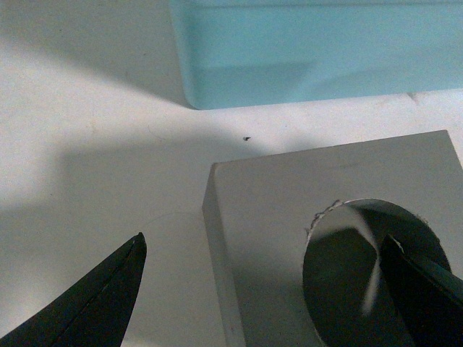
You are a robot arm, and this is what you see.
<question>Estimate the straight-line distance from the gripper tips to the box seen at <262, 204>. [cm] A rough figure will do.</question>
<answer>around 2 cm</answer>
